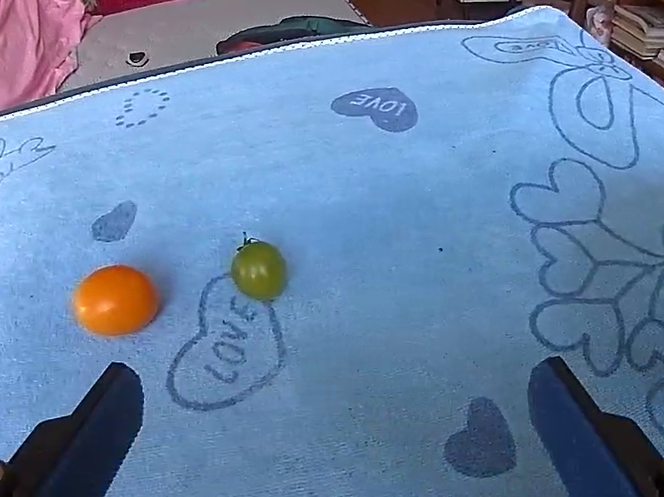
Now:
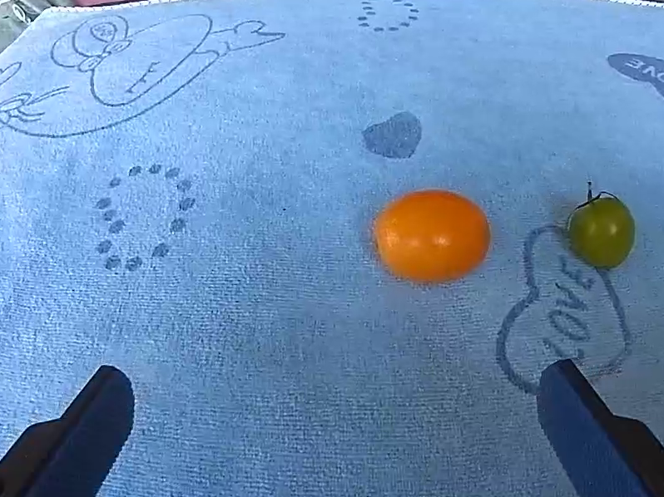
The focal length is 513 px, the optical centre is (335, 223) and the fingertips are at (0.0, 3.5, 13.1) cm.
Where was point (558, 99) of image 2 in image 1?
[263, 156]
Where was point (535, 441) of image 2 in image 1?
[191, 445]
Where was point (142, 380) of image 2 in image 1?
out of view
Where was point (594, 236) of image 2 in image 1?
[245, 278]
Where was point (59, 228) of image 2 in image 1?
out of view
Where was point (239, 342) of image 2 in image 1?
out of view
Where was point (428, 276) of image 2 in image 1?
[120, 330]
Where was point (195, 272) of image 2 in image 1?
out of view
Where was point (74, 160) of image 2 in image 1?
out of view
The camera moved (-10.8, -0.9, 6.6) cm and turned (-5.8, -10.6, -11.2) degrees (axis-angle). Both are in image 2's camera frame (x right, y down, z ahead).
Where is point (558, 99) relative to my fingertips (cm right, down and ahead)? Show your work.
Same point in image 1: (263, 156)
Lens distortion: too large to triangulate
Estimated depth ≈ 28.9 cm
Right of the camera ≈ 13.8 cm
Down from the camera ≈ -7.7 cm
From the fingertips = (right, down, depth) − fingertips = (13.8, -7.7, 28.9) − (0.0, 3.5, 13.1) = (13.8, -11.2, 15.8) cm
Would the fingertips close on that exact spot? no
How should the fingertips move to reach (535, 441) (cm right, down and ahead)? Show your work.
Same point in image 1: (191, 445)
Lens distortion: too large to triangulate
Estimated depth ≈ 15.4 cm
Right of the camera ≈ 6.8 cm
Down from the camera ≈ 7.5 cm
From the fingertips = (right, down, depth) − fingertips = (6.8, 7.5, 15.4) − (0.0, 3.5, 13.1) = (6.8, 4.0, 2.3) cm
Would the fingertips close on that exact spot? no
